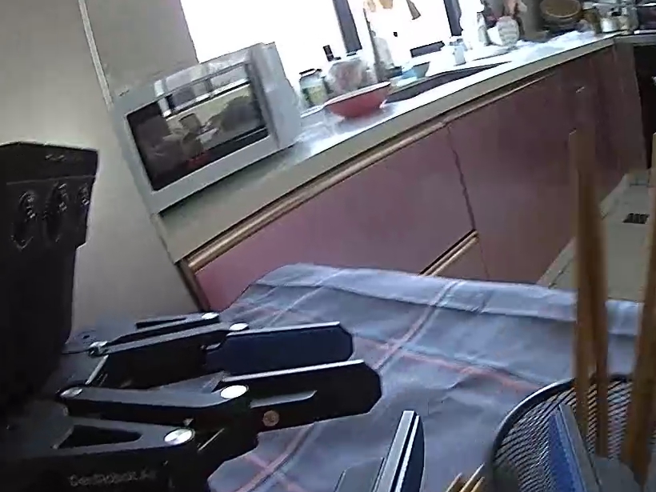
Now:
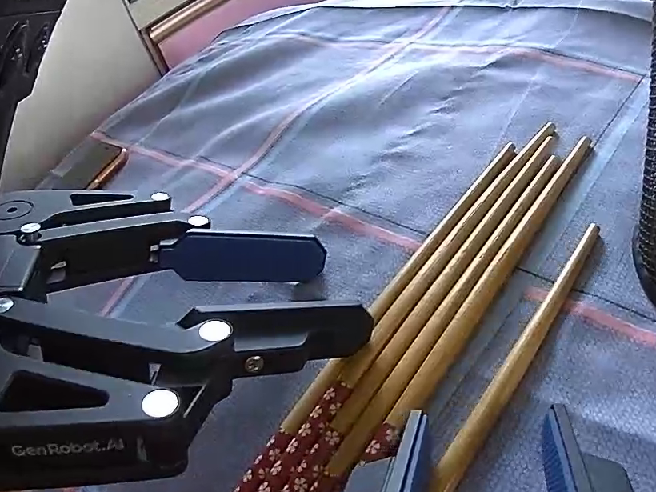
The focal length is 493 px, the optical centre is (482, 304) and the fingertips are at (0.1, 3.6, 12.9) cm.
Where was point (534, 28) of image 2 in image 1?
[493, 340]
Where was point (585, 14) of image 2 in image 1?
[534, 322]
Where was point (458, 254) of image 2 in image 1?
out of view
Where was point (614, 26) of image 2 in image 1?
[555, 333]
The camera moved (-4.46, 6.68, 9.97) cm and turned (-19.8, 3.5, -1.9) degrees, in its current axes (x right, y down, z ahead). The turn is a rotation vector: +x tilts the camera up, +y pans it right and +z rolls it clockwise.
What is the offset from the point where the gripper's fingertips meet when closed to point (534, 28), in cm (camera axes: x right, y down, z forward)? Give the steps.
Same point in image 1: (493, 340)
Lens distortion: too large to triangulate
Depth ≈ 26.9 cm
Right of the camera ≈ 3.2 cm
Down from the camera ≈ -17.1 cm
From the fingertips = (right, down, depth) - fingertips = (3.2, -17.1, 26.9) - (0.1, 3.6, 12.9) = (3.1, -20.7, 14.0) cm
If I closed now, would that point be between the fingertips? no
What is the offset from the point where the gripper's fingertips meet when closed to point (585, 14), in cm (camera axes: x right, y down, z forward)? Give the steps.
Same point in image 1: (534, 322)
Lens distortion: too large to triangulate
Depth ≈ 26.7 cm
Right of the camera ≈ 6.5 cm
Down from the camera ≈ -18.3 cm
From the fingertips = (right, down, depth) - fingertips = (6.5, -18.3, 26.7) - (0.1, 3.6, 12.9) = (6.4, -21.9, 13.8) cm
If I closed now, would that point be between the fingertips? no
